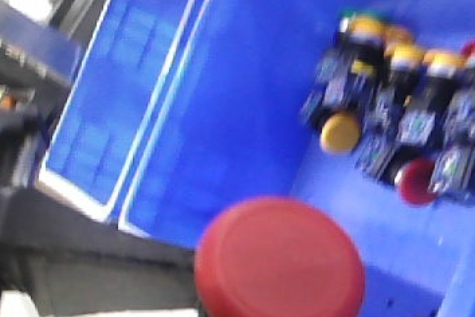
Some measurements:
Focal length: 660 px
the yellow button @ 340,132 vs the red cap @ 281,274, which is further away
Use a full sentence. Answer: Comparing the yellow button @ 340,132 with the red cap @ 281,274, the object at greater depth is the yellow button.
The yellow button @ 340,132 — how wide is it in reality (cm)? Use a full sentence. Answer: The yellow button @ 340,132 is approximately 3.6 cm in width.
